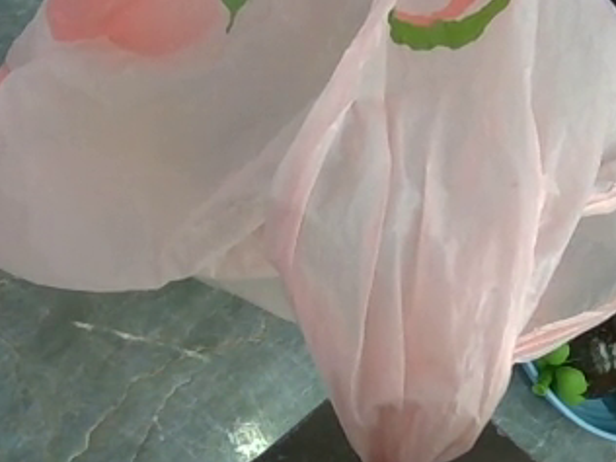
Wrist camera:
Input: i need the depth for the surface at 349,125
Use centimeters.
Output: Maybe 11.4 centimeters.
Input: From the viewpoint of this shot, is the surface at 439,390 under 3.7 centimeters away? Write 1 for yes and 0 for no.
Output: 0
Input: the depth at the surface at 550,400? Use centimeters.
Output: Roughly 45.1 centimeters.
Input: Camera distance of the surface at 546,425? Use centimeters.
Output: 47.1 centimeters from the camera.
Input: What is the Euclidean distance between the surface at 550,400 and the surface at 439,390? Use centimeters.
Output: About 39.2 centimeters apart.
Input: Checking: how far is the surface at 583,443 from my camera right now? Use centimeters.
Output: Around 47.8 centimeters.
